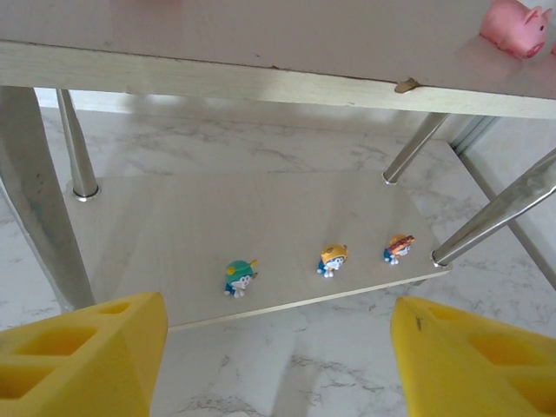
If I tell someone to run a cable straight from the camera to one object, which needs more cable, the small teal plastic figurine at (x=240, y=274) or the slanting metal leg at (x=28, y=174)?
Answer:
the small teal plastic figurine
In the camera view, does sliding the slanting metal leg at (x=28, y=174) toward the small teal plastic figurine at (x=240, y=274) mean moving it left or right?
Answer:
right
A hand sweeping in sideways from the left side of the frame would come level with which one first, the small teal plastic figurine at (x=240, y=274) or the small pink plastic pig toy at (x=514, y=26)?
Answer:
the small teal plastic figurine
Using the usual image convention with the origin at the top-left corner, which has a greater row index: the small teal plastic figurine at (x=240, y=274) or the small pink plastic pig toy at (x=514, y=26)?
Answer:
the small teal plastic figurine
Seen from the camera, which direction should I sweep my arm to get from the slanting metal leg at (x=28, y=174) over to the small pink plastic pig toy at (x=514, y=26): right or left?
Answer:
right
Sweeping your gaze up the frame from its lower edge, which would you notice first, the slanting metal leg at (x=28, y=174) or the small teal plastic figurine at (x=240, y=274)?
Answer:
the small teal plastic figurine
